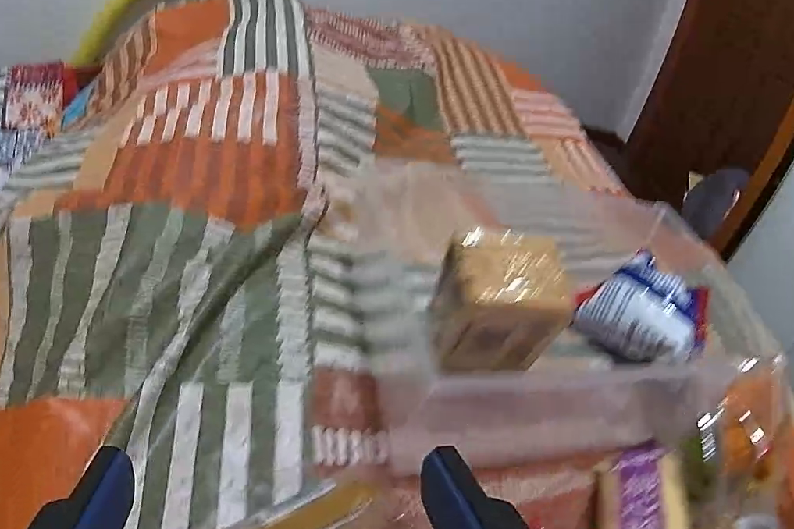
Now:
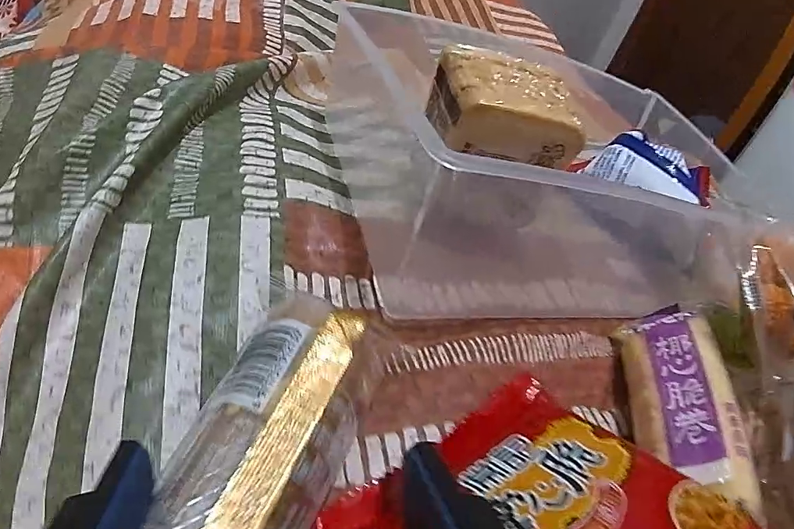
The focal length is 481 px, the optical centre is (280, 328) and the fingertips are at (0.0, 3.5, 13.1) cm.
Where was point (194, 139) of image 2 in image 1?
[237, 301]
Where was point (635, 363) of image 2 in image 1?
[606, 500]
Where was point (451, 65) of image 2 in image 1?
[457, 255]
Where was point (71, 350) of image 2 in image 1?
[141, 492]
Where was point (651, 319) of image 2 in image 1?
[628, 456]
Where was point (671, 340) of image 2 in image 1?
[639, 480]
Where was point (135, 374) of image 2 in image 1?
[194, 518]
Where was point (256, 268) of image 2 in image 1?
[290, 431]
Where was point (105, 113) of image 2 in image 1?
[159, 277]
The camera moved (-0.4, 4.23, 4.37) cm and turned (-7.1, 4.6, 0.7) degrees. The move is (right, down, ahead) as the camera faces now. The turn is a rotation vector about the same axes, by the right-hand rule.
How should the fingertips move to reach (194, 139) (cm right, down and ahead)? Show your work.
Match in image 1: (237, 301)
Lens distortion: too large to triangulate
Depth by eye ≈ 20.8 cm
Right of the camera ≈ -4.0 cm
Down from the camera ≈ -8.8 cm
From the fingertips = (right, down, depth) - fingertips = (-4.0, -8.8, 20.8) - (0.0, 3.5, 13.1) = (-4.0, -12.3, 7.7) cm
If I closed now, would that point be between the fingertips? no
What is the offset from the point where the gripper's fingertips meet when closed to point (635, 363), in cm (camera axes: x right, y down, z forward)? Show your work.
Match in image 1: (606, 500)
Lens distortion: significant, but it mostly cancels in the depth
Corrected for the turn = (606, 500) rotated by (7.1, -4.6, -0.7) degrees = (544, 425)
Shift in x = 544 - 635 = -91 px
Pixels from centre = 544 - 280 = 264 px
Depth = (focal length × move right - pixels from centre × move ahead) / shift = (481 × (-0.4) - 264 × 4.37) / (-91) = (-192.4 - 1153.68) / (-91) = -1346.08 / (-91) = 14.8 cm
Right of the camera ≈ 13.7 cm
Down from the camera ≈ 1.4 cm
From the fingertips = (right, down, depth) - fingertips = (13.7, 1.4, 14.8) - (0.0, 3.5, 13.1) = (13.7, -2.1, 1.7) cm
If I closed now, would that point be between the fingertips? no
